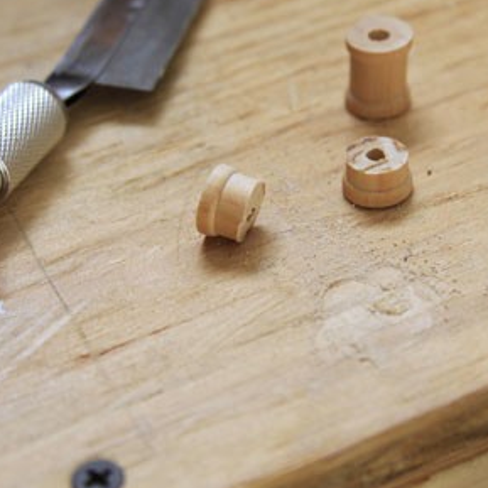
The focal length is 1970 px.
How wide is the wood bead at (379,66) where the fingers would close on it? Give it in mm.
My estimate is 10 mm.
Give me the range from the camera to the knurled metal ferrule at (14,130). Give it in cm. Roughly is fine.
I'd say 33 cm.
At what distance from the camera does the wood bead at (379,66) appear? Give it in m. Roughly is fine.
I'd estimate 0.34 m.
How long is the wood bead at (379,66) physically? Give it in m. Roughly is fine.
Approximately 0.02 m.
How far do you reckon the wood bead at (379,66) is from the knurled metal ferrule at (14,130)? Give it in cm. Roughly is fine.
roughly 6 cm
